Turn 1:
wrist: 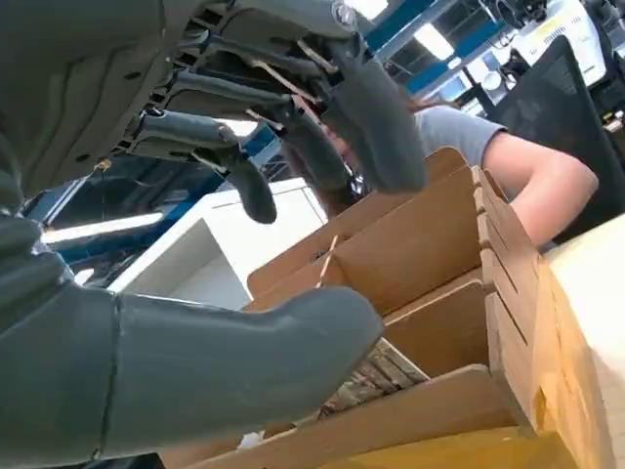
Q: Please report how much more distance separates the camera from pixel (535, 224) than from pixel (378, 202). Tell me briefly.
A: Pixel (535, 224) is 0.251 m farther back.
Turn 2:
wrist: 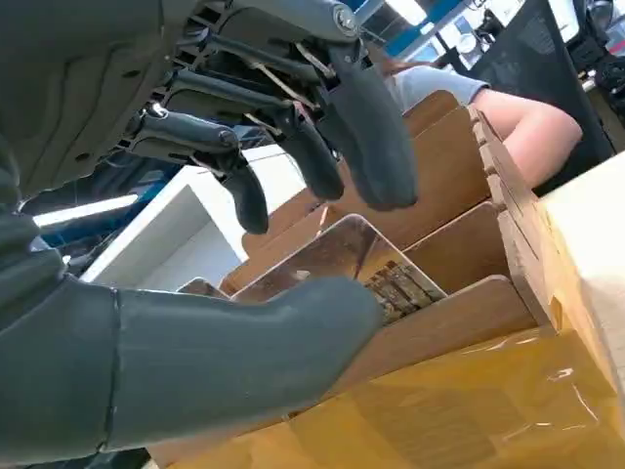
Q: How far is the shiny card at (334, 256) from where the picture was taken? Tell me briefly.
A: 0.119 m from the camera.
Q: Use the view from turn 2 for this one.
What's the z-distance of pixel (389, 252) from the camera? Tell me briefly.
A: I'd say 0.116 m.
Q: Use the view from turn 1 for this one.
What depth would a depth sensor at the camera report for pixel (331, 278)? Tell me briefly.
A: I'd say 0.254 m.
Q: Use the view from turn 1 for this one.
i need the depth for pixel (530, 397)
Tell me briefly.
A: It's 0.108 m away.
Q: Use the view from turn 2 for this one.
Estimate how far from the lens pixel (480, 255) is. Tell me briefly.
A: I'd estimate 0.145 m.
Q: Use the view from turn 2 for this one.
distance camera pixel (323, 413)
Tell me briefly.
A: Close to 0.154 m.
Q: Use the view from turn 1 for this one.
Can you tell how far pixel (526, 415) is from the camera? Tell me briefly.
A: Estimated at 0.101 m.
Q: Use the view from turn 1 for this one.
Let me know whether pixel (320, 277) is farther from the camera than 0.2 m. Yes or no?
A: yes
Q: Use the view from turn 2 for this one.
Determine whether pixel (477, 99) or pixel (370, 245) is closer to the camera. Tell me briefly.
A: Pixel (370, 245) is closer.
